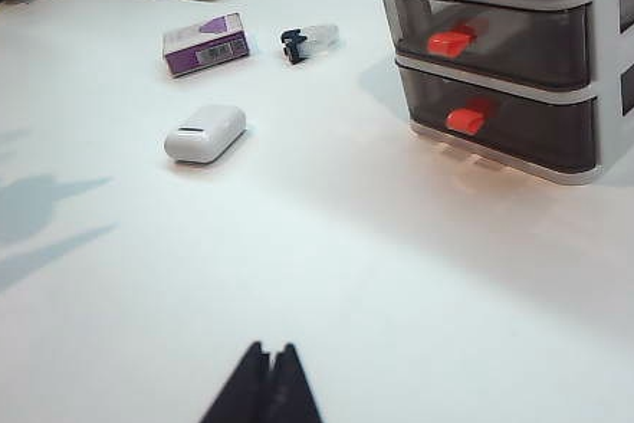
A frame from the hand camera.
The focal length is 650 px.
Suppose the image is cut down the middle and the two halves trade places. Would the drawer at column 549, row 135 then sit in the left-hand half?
yes
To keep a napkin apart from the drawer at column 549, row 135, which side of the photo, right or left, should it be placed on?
left
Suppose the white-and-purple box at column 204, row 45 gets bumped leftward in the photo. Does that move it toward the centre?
no
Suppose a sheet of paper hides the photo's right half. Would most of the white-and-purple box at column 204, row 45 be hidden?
no
